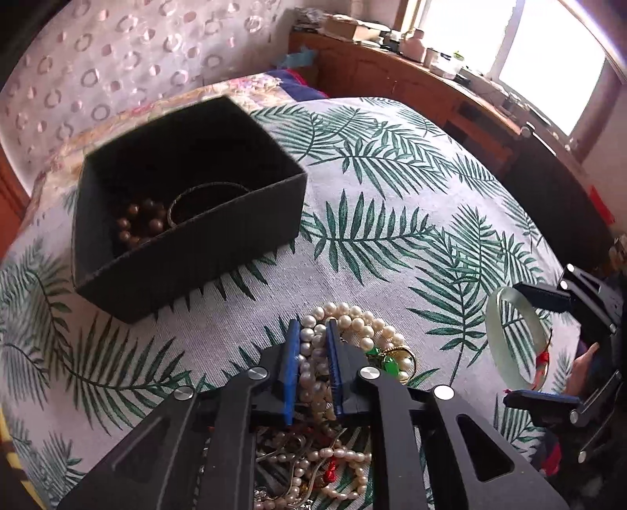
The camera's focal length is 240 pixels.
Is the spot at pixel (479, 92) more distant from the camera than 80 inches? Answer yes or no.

no

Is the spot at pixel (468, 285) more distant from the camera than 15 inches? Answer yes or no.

no

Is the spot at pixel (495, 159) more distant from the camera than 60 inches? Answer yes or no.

no

